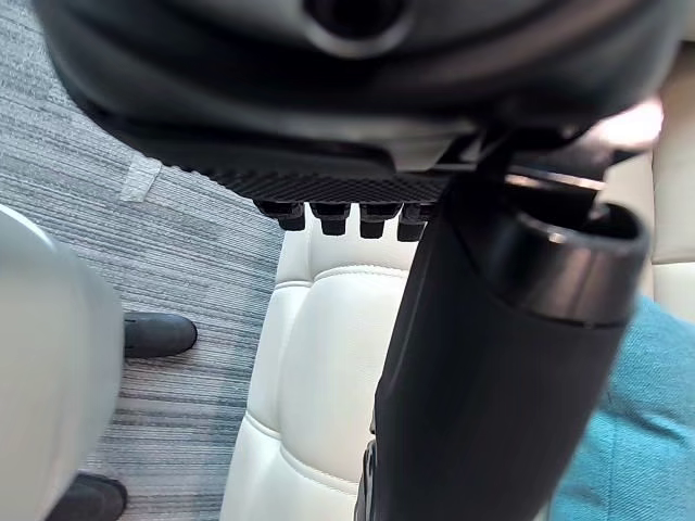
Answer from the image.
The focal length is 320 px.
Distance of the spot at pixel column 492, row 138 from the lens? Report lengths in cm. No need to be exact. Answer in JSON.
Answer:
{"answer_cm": 5}
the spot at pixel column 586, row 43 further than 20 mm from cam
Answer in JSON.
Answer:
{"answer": true}
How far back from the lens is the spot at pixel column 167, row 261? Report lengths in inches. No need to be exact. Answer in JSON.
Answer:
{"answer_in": 21}
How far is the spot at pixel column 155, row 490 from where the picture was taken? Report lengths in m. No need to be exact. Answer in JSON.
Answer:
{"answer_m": 0.50}
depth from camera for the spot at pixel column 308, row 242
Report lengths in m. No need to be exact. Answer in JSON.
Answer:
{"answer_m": 0.45}
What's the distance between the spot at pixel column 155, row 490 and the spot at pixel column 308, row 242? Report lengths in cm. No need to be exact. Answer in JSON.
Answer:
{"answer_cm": 46}
